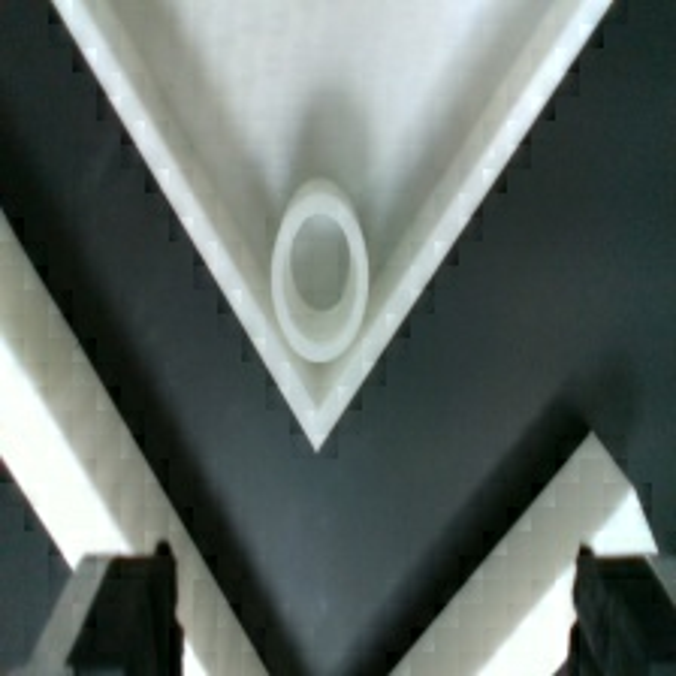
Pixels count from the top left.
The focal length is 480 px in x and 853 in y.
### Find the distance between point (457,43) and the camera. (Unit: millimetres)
Its depth is about 175mm.

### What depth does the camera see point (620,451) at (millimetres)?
Somewhere near 204mm.

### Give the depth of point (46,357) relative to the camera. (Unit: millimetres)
It's roughly 172mm from the lens.

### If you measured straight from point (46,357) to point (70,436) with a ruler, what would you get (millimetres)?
The distance is about 19mm.

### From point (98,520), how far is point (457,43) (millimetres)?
I'd say 161mm.

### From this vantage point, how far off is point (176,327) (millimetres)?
Point (176,327) sits about 188mm away.

